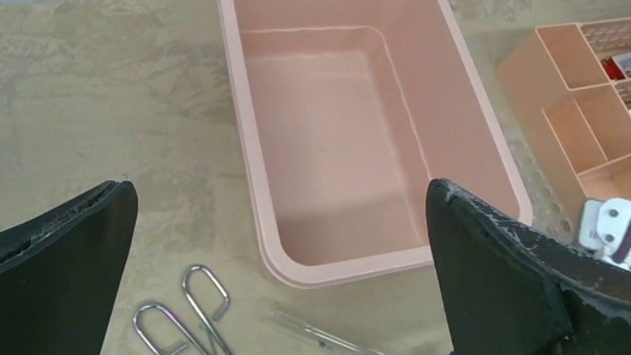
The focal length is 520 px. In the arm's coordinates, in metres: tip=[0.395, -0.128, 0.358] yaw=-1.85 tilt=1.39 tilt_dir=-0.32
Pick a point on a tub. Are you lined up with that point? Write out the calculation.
Tub: pixel (367, 118)
Spot straight below the gripper: (205, 344)
Error right in the image ≈ 0.152 m
Error up in the image ≈ 0.231 m
Image right, in the arm's axes = (cos(yaw), sin(yaw)) = (cos(-1.85), sin(-1.85)) = (-0.276, -0.961)
Image up, in the arm's axes = (-sin(yaw), cos(yaw)) = (0.961, -0.276)
Move = error right · image right + error up · image up = 0.152 · (-0.276, -0.961) + 0.231 · (0.961, -0.276) = (0.180, -0.210) m
Target = tip + move = (0.395, -0.128) + (0.180, -0.210) = (0.575, -0.338) m
Distance to move = √(0.180² + (-0.210)²) = 0.277 m
Lined up (within 0.02 m)? 0.277 ≥ 0.02, so no
